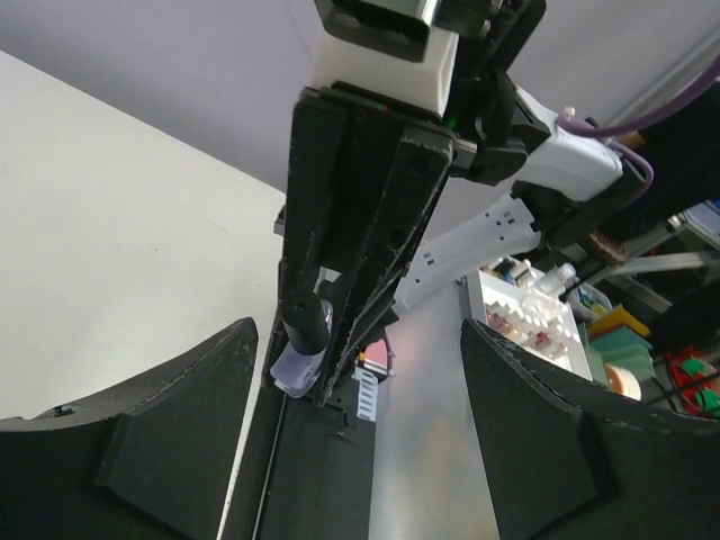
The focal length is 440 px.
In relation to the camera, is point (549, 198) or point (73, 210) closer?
point (549, 198)

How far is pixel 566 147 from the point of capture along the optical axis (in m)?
0.370

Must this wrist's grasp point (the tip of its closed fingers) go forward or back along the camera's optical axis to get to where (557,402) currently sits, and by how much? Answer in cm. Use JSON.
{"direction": "back", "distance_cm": 7.0}

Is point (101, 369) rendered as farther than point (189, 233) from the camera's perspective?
No

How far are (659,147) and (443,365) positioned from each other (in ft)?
4.719

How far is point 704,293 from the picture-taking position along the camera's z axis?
278.2cm

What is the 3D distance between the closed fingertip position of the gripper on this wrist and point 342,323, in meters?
0.050

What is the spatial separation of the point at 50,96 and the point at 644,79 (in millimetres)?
846

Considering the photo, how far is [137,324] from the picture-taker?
508mm

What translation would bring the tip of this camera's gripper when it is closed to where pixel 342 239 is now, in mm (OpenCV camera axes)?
(-8, -36, 69)

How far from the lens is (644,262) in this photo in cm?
272.9

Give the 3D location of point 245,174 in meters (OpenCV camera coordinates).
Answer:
(-0.195, -0.170, 0.737)

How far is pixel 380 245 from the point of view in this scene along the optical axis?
19.2cm

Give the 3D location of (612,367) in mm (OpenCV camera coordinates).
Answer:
(1322, 477, 2311)

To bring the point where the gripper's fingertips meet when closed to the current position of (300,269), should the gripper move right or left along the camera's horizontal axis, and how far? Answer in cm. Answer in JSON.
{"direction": "left", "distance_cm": 2.6}

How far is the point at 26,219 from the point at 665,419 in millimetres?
622

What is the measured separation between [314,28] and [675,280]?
3.265 m

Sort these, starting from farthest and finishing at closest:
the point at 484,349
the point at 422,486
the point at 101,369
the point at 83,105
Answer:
the point at 83,105, the point at 422,486, the point at 101,369, the point at 484,349

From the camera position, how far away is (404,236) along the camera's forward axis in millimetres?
192

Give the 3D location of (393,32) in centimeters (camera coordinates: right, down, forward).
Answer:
(1.1, -8.7, 15.5)

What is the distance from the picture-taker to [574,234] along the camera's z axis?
487 millimetres

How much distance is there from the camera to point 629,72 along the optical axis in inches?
24.56

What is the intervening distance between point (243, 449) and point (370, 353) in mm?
235

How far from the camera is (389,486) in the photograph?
564 mm

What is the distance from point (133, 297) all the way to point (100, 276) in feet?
0.144

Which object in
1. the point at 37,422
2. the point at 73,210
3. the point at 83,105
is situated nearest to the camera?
the point at 37,422

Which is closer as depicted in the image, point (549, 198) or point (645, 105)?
point (549, 198)
